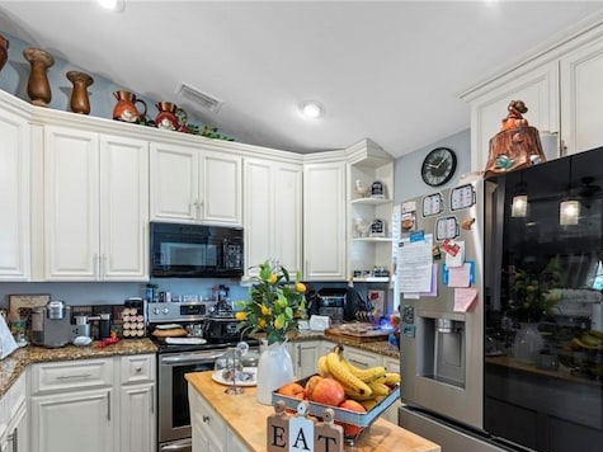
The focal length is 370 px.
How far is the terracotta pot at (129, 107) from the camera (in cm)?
291.4
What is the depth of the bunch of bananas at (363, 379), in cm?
119.1
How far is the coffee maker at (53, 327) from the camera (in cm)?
250.4
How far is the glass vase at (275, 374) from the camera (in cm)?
139.8
